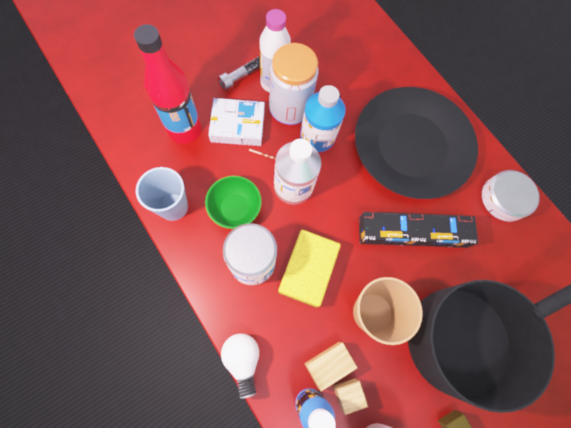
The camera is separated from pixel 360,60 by 75.1 cm.
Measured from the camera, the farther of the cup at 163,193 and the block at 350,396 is the cup.
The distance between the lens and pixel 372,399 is 57.6 cm.
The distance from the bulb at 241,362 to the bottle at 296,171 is 27.8 cm.
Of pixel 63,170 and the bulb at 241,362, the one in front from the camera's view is the bulb at 241,362.
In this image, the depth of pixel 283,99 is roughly 62.6 cm.
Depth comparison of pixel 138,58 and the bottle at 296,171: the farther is pixel 138,58.
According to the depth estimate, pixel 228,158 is 67.7 cm from the camera.
